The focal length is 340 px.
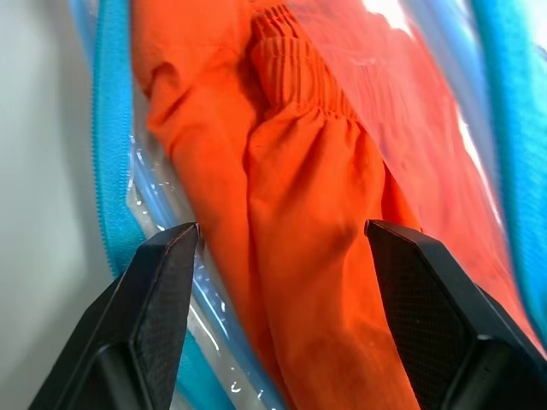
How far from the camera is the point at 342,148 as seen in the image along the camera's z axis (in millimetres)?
117

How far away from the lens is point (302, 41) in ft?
0.400

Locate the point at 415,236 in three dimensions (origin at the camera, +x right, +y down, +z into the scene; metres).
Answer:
(0.035, 0.008, 0.081)

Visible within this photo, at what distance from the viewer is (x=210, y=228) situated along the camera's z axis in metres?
0.098

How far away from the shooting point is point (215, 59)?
10.9cm

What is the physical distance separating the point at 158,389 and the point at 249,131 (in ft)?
0.253

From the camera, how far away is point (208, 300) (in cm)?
10.0

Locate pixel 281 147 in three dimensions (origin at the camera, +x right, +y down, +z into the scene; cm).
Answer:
(0.4, -1.8, 10.8)

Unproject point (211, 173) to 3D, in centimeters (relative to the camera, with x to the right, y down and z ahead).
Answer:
(-1.7, -0.9, 10.0)

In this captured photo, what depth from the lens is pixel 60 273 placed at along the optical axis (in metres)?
0.095

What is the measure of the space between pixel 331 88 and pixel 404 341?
0.293ft

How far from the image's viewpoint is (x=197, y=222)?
98 millimetres

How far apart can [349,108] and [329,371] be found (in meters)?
0.092

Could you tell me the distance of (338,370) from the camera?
90 mm

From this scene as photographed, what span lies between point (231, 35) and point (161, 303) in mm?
89

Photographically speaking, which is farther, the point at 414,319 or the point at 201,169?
the point at 201,169

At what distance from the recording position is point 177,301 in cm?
7.9

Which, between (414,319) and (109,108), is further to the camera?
(109,108)

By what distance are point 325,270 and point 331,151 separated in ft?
0.133

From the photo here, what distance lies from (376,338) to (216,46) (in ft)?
0.331

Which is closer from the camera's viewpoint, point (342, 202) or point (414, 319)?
point (414, 319)
